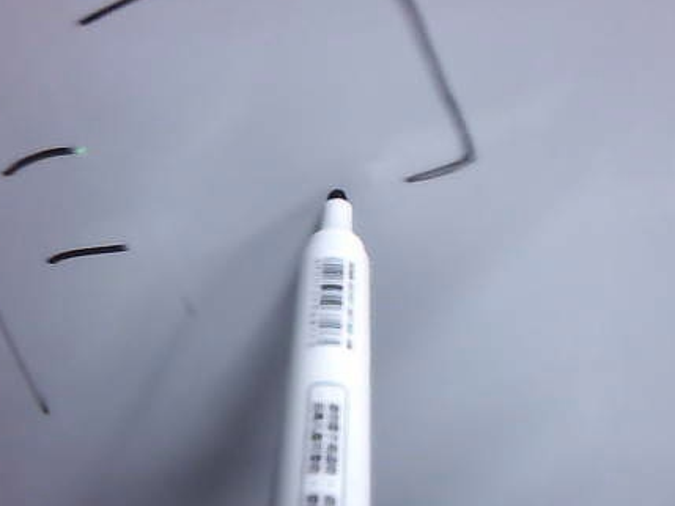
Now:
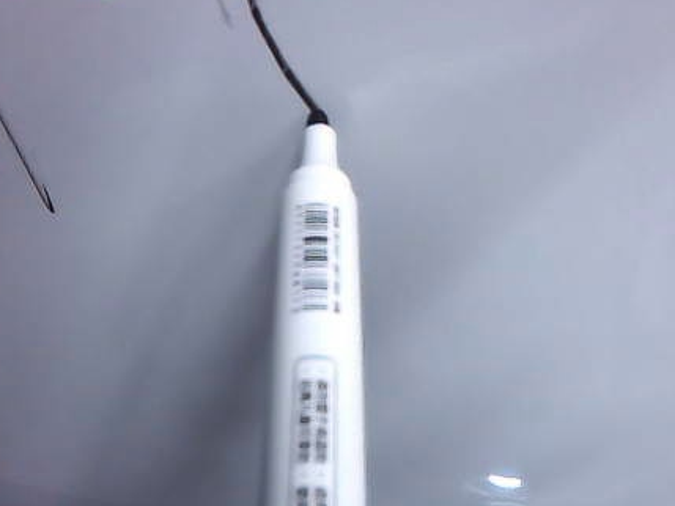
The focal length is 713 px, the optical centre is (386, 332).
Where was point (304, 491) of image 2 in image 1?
moved
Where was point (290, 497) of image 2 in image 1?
moved
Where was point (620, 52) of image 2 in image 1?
[455, 355]
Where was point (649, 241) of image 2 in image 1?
[490, 464]
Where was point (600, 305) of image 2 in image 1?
[464, 503]
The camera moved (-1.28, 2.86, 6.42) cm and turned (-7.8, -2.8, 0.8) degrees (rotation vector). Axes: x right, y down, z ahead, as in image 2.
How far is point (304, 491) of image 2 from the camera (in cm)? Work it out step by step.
Match in image 1: it moved, so can't triangulate
Estimated depth ≈ 9.7 cm
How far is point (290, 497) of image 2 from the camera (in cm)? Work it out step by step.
Match in image 1: it moved, so can't triangulate
Estimated depth ≈ 9.6 cm
